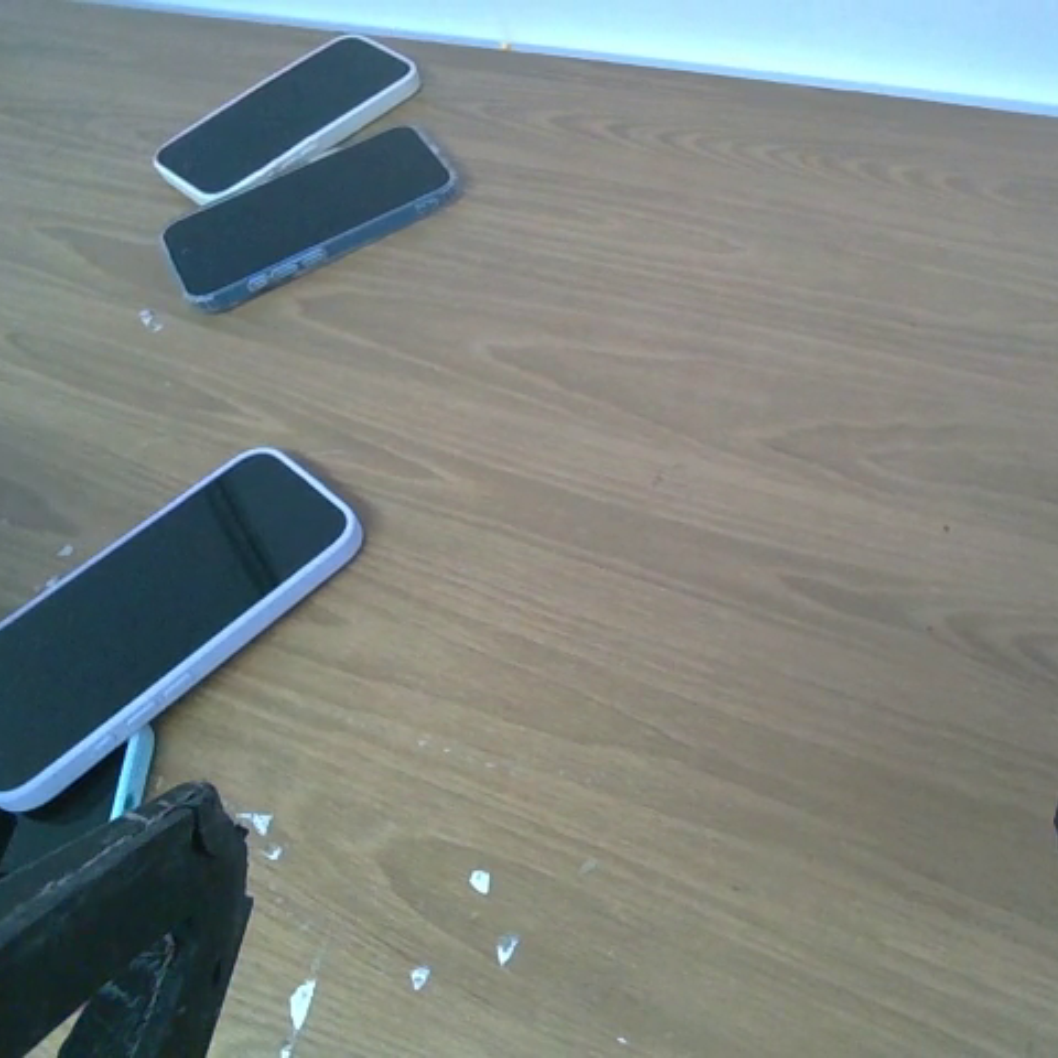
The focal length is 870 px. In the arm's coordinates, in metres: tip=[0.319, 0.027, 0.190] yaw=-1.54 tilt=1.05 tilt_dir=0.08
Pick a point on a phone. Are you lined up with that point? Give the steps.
Phone: pixel (106, 649)
Going straight down, the gripper lands at: (719, 994)
Error right in the picture ≈ -0.214 m
Error up in the picture ≈ 0.113 m
Picture right, in the arm's axes = (cos(yaw), sin(yaw)) = (cos(-1.54), sin(-1.54)) = (0.031, -1.000)
Picture up, in the arm's axes = (-sin(yaw), cos(yaw)) = (1.000, 0.031)
Move = error right · picture right + error up · picture up = -0.214 · (0.031, -1.000) + 0.113 · (1.000, 0.031) = (0.106, 0.218) m
Target = tip + move = (0.319, 0.027) + (0.106, 0.218) = (0.425, 0.245) m
Distance to move = √(0.106² + 0.218²) = 0.242 m
Lined up (within 0.02 m)? 0.242 ≥ 0.02, so no
